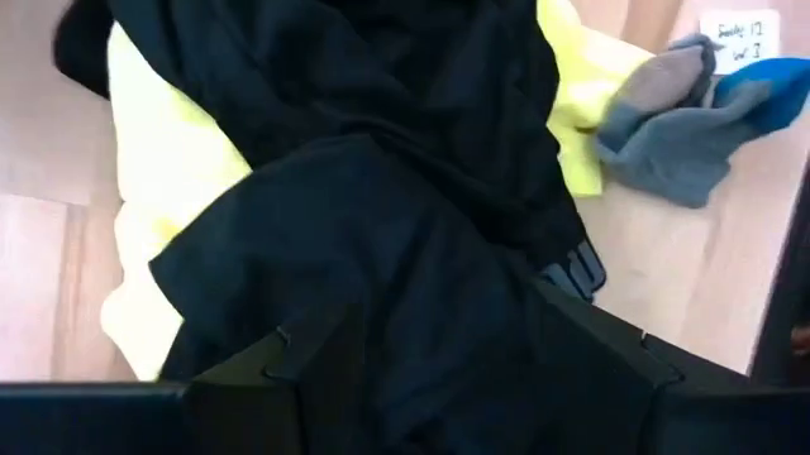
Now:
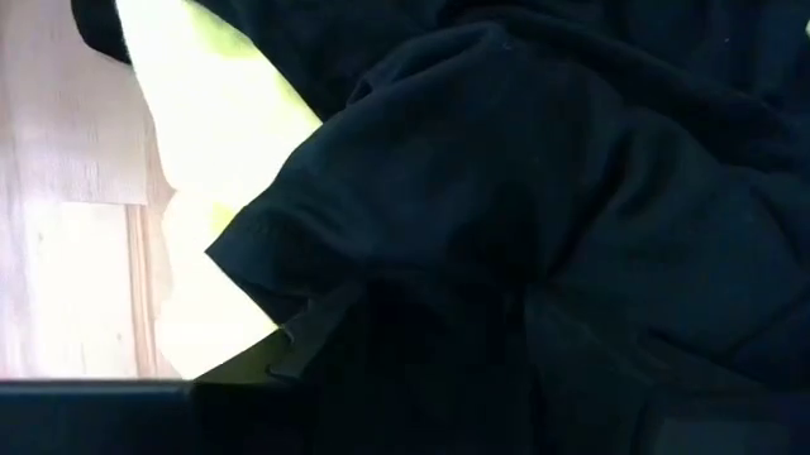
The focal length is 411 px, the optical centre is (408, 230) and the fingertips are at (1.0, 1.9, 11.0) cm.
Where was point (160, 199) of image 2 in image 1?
[102, 202]
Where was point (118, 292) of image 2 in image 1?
[47, 278]
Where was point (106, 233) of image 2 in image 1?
[46, 226]
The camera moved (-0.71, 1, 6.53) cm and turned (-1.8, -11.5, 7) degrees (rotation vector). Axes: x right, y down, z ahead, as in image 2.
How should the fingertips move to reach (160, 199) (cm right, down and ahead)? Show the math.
In image 1: (102, 202)
Lens distortion: small
With the camera's turn undone = (102, 202) rotated by (1.8, 11.5, -7) degrees = (213, 222)
Parallax in x = 213 − 160 = 53 px
Pixels from centre = 213 − 408 = -195 px
Depth = (focal length × move right − pixels from centre × move ahead) ÷ parallax = (411 × (-0.71) − (-195) × 6.53) ÷ 53 = (-291.81 − (-1273.35)) ÷ 53 = 981.54 ÷ 53 = 18.5 cm
Right of the camera = (x − centre x) × depth ÷ focal length = (160 − 408) × 18.5 ÷ 411 = -11.2 cm
Down from the camera = (y − centre y) × depth ÷ focal length = (199 − 230) × 18.5 ÷ 411 = -1.4 cm
Offset = (right, down, depth) − fingertips = (-11.2, -1.4, 18.5) − (1.0, 1.9, 11.0) = (-12.2, -3.3, 7.5) cm
Between the fingers? no
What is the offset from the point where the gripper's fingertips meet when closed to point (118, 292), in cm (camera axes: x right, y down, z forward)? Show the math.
In image 1: (47, 278)
Lens distortion: small
With the camera's turn undone = (47, 278) rotated by (1.8, 11.5, -7) degrees = (180, 292)
Parallax in x = 180 − 118 = 62 px
Pixels from centre = 180 − 408 = -228 px
Depth = (focal length × move right − pixels from centre × move ahead) ÷ parallax = (411 × (-0.71) − (-228) × 6.53) ÷ 62 = (-291.81 − (-1488.84)) ÷ 62 = 1197.03 ÷ 62 = 19.3 cm
Right of the camera ≈ -13.8 cm
Down from the camera ≈ 3.0 cm
Offset = (right, down, depth) − fingertips = (-13.8, 3.0, 19.3) − (1.0, 1.9, 11.0) = (-14.8, 1.1, 8.3) cm
Between the fingers? no
